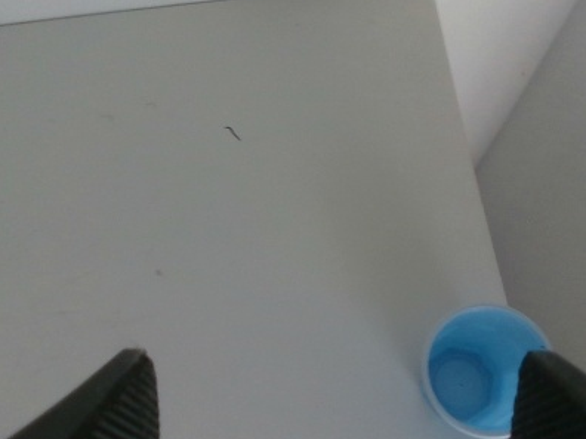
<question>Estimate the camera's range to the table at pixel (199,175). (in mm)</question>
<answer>About 476 mm from the camera.</answer>
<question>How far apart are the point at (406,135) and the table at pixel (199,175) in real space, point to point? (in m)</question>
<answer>roughly 0.153 m</answer>
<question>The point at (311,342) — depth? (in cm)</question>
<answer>The depth is 43.8 cm.</answer>
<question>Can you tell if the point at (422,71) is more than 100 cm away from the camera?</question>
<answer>nope</answer>
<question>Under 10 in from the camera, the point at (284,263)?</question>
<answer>nope</answer>
